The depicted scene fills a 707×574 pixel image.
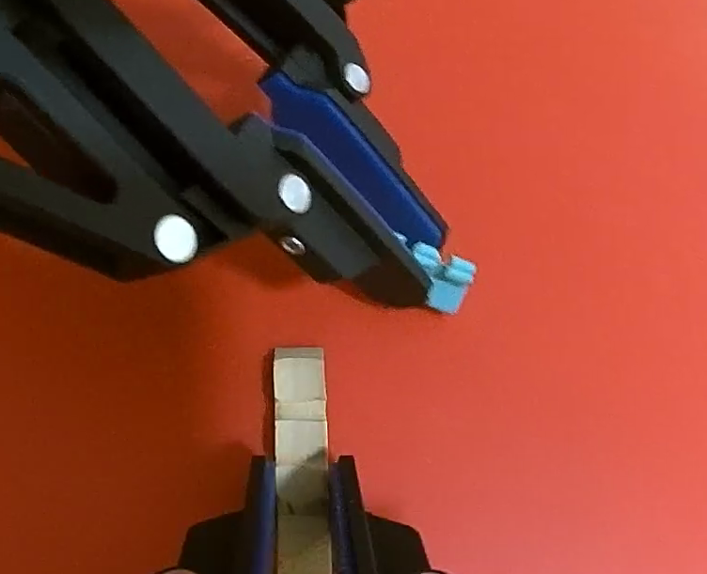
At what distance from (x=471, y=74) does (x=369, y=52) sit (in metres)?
0.037

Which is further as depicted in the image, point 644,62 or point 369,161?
point 644,62

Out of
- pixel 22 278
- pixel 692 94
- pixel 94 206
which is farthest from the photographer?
pixel 692 94

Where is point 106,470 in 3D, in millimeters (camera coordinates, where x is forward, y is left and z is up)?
(125, 59, -44)

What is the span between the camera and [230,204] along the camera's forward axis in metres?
0.099

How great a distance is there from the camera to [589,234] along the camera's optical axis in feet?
0.548

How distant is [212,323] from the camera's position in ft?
0.475

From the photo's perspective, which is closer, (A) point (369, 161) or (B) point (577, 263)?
(A) point (369, 161)

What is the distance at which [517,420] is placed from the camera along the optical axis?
0.456ft

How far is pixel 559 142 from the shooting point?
18.4 cm

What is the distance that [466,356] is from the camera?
5.74 inches

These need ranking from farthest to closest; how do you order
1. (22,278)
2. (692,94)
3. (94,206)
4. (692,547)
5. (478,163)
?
1. (692,94)
2. (478,163)
3. (22,278)
4. (692,547)
5. (94,206)

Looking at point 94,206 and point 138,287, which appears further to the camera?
point 138,287

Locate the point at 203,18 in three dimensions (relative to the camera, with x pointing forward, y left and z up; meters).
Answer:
(0.202, 0.055, 0.105)

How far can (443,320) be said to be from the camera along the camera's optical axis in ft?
0.492

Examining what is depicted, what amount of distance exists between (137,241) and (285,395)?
0.186 ft

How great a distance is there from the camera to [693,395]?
5.72 inches

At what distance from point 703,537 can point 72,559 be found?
16.4 centimetres

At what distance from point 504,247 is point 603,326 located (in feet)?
0.119

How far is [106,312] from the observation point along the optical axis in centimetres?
14.4

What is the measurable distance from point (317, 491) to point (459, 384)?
1.81 inches

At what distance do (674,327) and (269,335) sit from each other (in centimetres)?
11.8

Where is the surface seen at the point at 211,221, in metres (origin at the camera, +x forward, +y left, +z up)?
(0.098, 0.024, 0.012)
